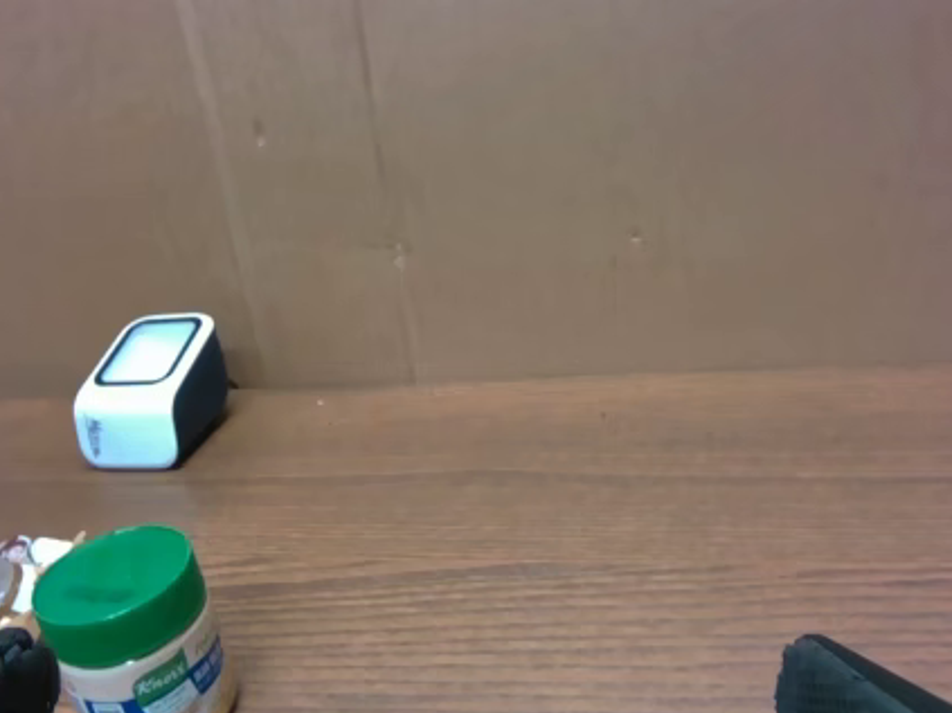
The TCP must translate sideways to align with the green-lidded jar, by one hundred twenty-five millimetres to the left.
The axial distance from the jaws to the green-lidded jar is one hundred fifty-eight millimetres.
